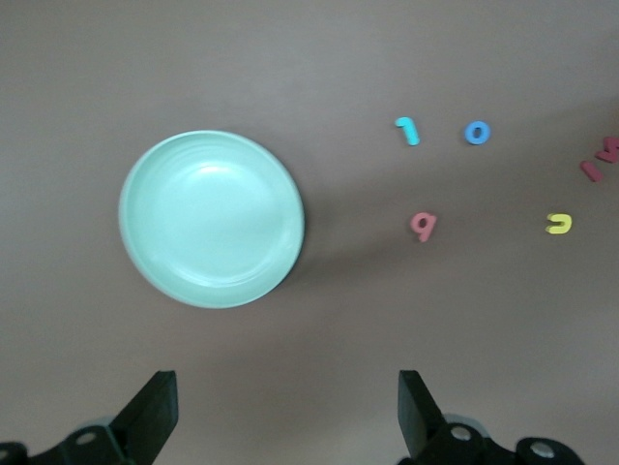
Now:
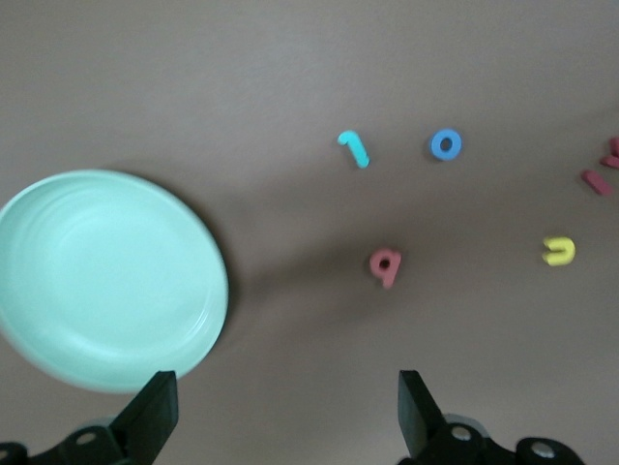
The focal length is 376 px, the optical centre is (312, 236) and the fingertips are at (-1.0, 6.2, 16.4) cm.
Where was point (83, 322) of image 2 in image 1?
[184, 251]
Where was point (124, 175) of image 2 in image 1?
[238, 136]
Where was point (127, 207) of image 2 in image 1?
[232, 162]
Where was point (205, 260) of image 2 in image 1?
[287, 208]
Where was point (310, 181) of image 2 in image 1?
[372, 153]
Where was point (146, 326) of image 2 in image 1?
[231, 259]
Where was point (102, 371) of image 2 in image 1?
[195, 292]
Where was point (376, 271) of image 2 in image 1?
[415, 228]
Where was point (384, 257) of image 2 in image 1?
[422, 218]
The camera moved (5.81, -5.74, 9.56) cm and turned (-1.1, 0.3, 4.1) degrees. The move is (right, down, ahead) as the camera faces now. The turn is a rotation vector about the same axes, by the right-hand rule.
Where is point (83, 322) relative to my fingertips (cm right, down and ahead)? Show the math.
In image 1: (184, 251)
Lens distortion: small
With the camera's turn undone = (184, 251) rotated by (1.1, -0.3, -4.1) degrees = (183, 253)
Disparity in x = 183 - 83 = 100 px
Pixels from centre = 183 - 312 = -129 px
Depth = (focal length × move right - pixels from centre × move ahead) / disparity = (376 × 5.81 - (-129) × 9.56) / 100 = (2184.56 - (-1233.24)) / 100 = 3417.8 / 100 = 34.2 cm
Right of the camera ≈ -21.1 cm
Down from the camera ≈ 7.8 cm
Offset = (right, down, depth) - fingertips = (-21.1, 7.8, 34.2) - (-1.0, 6.2, 16.4) = (-20.1, 1.6, 17.8) cm
Would closing now pinch that exact spot? no
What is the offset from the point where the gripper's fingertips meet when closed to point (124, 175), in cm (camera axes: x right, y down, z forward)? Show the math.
In image 1: (238, 136)
Lens distortion: small
With the camera's turn undone = (238, 136) rotated by (1.1, -0.3, -4.1) degrees = (228, 134)
Disparity in x = 228 - 124 = 104 px
Pixels from centre = 228 - 312 = -84 px
Depth = (focal length × move right - pixels from centre × move ahead) / disparity = (376 × 5.81 - (-84) × 9.56) / 104 = (2184.56 - (-803.04)) / 104 = 2987.6 / 104 = 28.7 cm
Right of the camera ≈ -14.5 cm
Down from the camera ≈ -4.7 cm
Offset = (right, down, depth) - fingertips = (-14.5, -4.7, 28.7) - (-1.0, 6.2, 16.4) = (-13.5, -10.9, 12.3) cm
Would closing now pinch that exact spot? no
